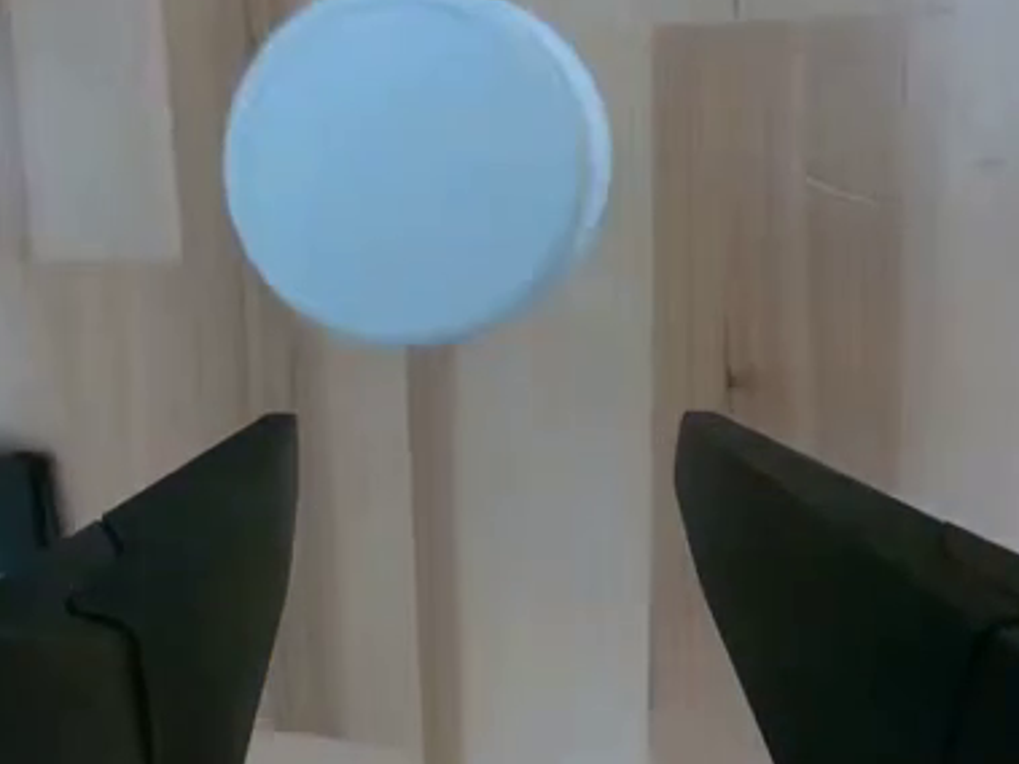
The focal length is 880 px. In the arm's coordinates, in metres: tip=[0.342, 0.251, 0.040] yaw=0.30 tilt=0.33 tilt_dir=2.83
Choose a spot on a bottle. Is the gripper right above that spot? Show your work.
Bottle: pixel (415, 157)
Spot straight below the gripper: (542, 358)
Gap right in the picture: about -0.005 m
Gap up in the picture: about 0.036 m
Picture right, in the arm's axes = (cos(yaw), sin(yaw)) = (cos(0.30), sin(0.30)) = (0.955, 0.296)
Picture up, in the arm's axes = (-sin(yaw), cos(yaw)) = (-0.296, 0.955)
Move = gap right * picture right + gap up * picture up = -0.005 * (0.955, 0.296) + 0.036 * (-0.296, 0.955) = (-0.015, 0.033) m
Goal = tip + move = (0.342, 0.251) + (-0.015, 0.033) = (0.327, 0.284) m
Length of the move = sqrt((-0.015)^2 + 0.033^2) = 0.036 m
Lined up (within 0.02 m)? 0.036 >= 0.02, so no
